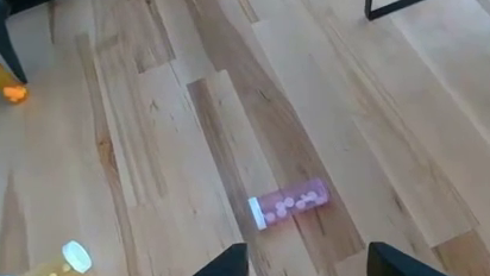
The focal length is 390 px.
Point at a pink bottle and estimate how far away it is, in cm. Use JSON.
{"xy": [288, 204], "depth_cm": 31.8}
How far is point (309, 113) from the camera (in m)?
0.36
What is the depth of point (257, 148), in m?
0.35
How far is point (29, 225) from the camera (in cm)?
34.6
